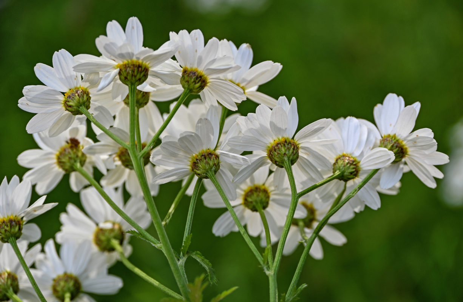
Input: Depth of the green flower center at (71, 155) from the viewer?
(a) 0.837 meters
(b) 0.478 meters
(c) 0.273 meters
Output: (c)
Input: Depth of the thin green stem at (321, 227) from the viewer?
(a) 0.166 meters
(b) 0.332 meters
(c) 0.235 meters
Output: (c)
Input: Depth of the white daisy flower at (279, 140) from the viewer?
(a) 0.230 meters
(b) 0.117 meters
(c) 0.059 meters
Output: (a)
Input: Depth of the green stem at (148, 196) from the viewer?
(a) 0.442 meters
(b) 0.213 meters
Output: (b)
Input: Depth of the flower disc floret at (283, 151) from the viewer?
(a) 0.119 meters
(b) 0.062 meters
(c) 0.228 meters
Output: (c)
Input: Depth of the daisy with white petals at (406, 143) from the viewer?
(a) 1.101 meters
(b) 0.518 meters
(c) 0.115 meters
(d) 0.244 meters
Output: (d)
